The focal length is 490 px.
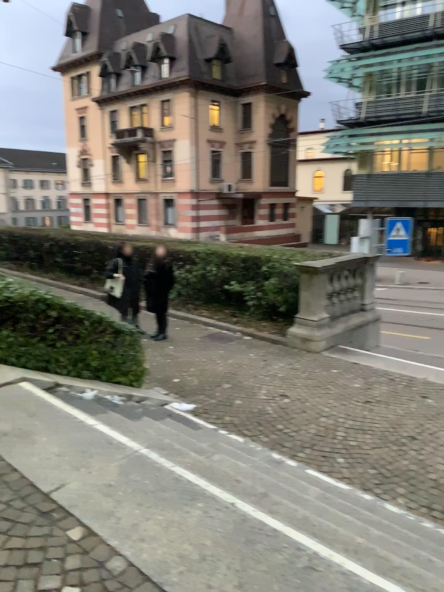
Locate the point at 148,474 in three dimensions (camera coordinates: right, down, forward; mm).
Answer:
(-426, 1076, 2865)

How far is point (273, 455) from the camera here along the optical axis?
422 centimetres

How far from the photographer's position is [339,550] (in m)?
2.34

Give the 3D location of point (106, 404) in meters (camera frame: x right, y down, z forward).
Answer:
(-0.94, 0.94, 4.02)

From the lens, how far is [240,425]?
4.94 m

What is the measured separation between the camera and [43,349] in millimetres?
4992

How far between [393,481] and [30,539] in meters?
3.17

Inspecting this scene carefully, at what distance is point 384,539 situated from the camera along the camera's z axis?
2682 mm

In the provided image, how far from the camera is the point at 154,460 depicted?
9.77ft

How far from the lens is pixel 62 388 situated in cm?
427

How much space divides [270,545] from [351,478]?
2160 millimetres

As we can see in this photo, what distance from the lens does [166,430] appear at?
3.78m

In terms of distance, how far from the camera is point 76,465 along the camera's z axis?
297cm

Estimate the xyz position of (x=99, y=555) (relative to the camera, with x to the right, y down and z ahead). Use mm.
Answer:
(-551, 1204, 2229)
